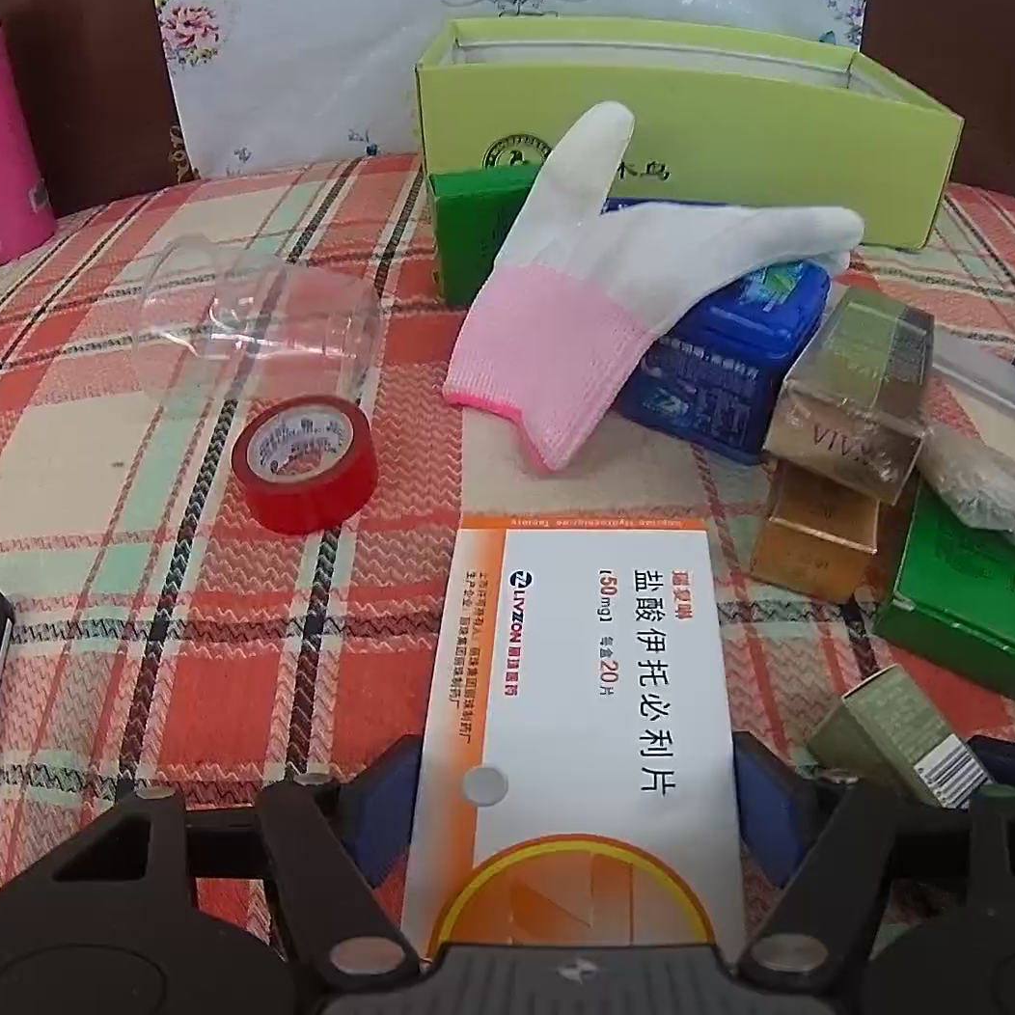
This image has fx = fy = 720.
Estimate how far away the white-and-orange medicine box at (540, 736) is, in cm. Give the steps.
Physical size ≈ 6.3 cm
Endpoints: (425, 736), (731, 738)
Apparent size = sqrt((731 - 425)^2 + (738 - 736)^2) = 306 px
Depth = focal length * physical size / apparent size = 720 * 6.3 / 306 = 14.8 cm
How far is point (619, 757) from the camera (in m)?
0.140
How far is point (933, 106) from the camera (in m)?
0.298
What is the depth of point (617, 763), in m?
0.139
